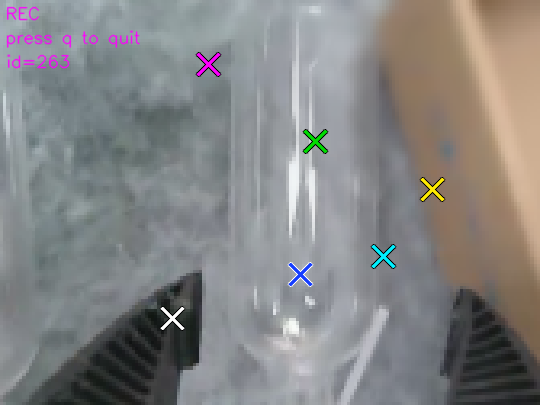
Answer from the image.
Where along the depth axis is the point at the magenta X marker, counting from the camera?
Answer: Roughly 203 mm
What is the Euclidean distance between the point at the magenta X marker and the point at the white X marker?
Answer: Roughly 112 mm
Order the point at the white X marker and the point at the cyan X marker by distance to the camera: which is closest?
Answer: The point at the white X marker
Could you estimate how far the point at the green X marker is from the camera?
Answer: Roughly 203 mm
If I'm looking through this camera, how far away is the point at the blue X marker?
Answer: Roughly 197 mm
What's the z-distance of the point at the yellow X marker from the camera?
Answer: Roughly 199 mm
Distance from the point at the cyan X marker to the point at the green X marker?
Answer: Roughly 47 mm
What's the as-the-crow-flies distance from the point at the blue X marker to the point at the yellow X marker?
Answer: Roughly 53 mm
